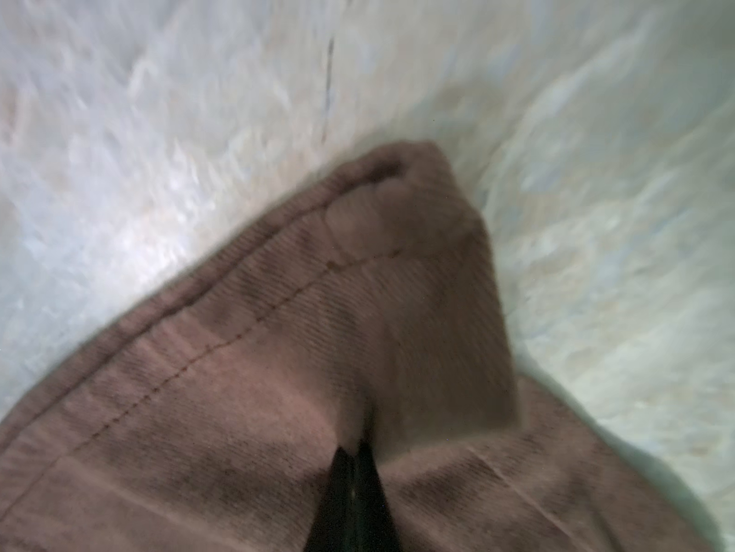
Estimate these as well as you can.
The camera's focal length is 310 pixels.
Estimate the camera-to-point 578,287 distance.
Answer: approx. 7.4 centimetres
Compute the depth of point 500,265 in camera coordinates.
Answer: approx. 7.3 centimetres
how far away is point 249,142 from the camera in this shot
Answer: approx. 6.3 centimetres
